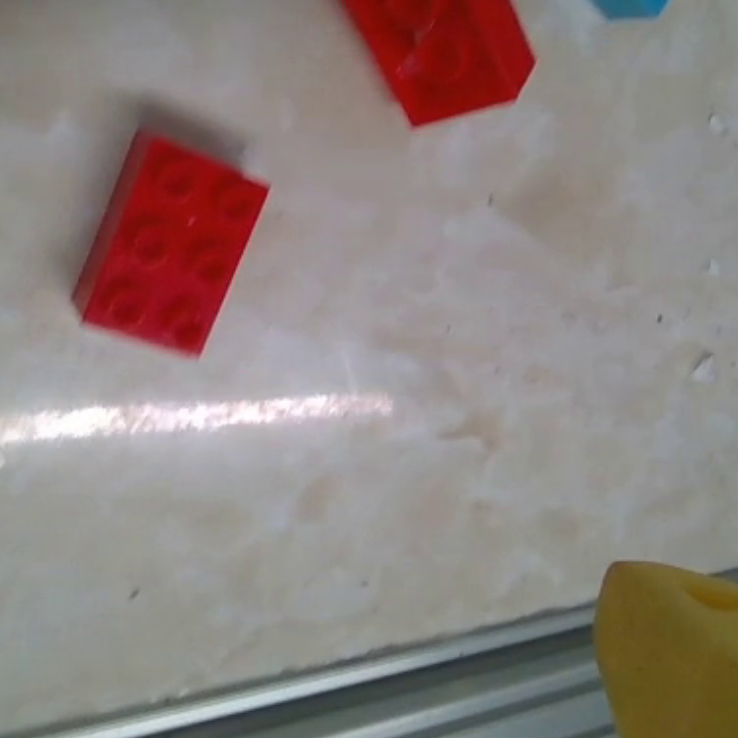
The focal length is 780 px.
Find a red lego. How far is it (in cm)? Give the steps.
Pixel: (171, 242)
Opposite edges: (133, 338), (205, 155)
Size in pixels = sqrt((205 - 133)**2 + (338 - 155)**2) = 197 px
True size ~ 4.7 cm
Depth = focal length * true size / size in pixels = 780 * 4.7 / 197 = 18.6 cm
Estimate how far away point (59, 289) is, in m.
0.197
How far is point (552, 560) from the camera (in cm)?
30.4
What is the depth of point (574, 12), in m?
0.233
